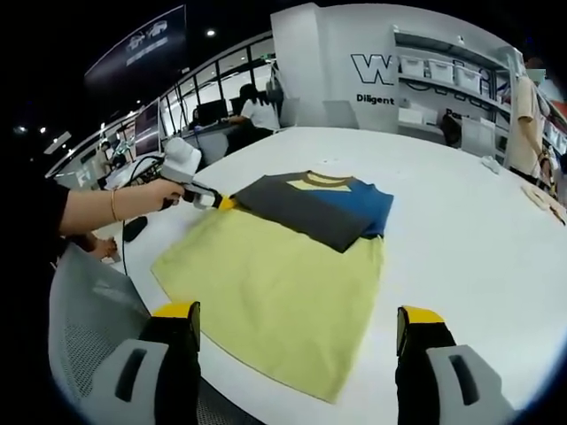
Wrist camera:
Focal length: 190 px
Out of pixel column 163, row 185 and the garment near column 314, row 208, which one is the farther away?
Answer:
the garment near column 314, row 208
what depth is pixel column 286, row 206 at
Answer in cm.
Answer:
38 cm
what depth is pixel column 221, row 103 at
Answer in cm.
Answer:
239 cm
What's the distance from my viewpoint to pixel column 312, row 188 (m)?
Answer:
0.43 m
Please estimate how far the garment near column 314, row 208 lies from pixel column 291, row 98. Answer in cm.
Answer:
217 cm
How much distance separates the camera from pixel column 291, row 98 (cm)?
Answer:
194 cm
